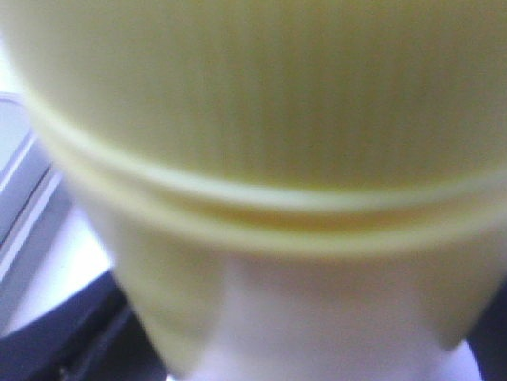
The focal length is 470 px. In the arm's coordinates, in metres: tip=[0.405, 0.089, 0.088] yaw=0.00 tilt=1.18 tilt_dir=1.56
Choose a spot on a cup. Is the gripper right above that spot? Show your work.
Cup: at (314, 130)
Going straight down, the gripper lands at: (313, 270)
Offset right in the image ≈ 0.000 m
Offset up in the image ≈ 0.000 m
Image right, in the arm's axes = (cos(yaw), sin(yaw)) = (cos(0.00), sin(0.00)) = (1.000, 0.000)
Image up, in the arm's axes = (-sin(yaw), cos(yaw)) = (0.000, 1.000)
Move = offset right × image right + offset up × image up = 0.000 × (1.000, 0.000) + 0.000 × (0.000, 1.000) = (0.000, 0.000) m
Goal = tip + move = (0.405, 0.089) + (0.000, 0.000) = (0.405, 0.089) m
Distance to move = √(0.000² + 0.000²) = 0.000 m
Lined up (within 0.02 m)? 0.000 < 0.02, so yes
